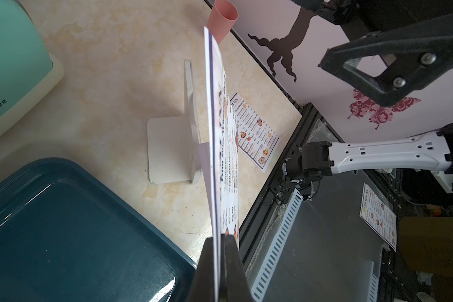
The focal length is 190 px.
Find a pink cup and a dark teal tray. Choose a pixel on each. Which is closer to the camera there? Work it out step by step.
Pink cup: pixel (218, 24), depth ~ 55.3 cm
Dark teal tray: pixel (51, 250), depth ~ 31.4 cm
Comparison: 31.4 < 55.3
Closer to the camera: dark teal tray
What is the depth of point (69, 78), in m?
0.409
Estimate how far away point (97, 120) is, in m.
0.409
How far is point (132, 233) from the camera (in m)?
0.369
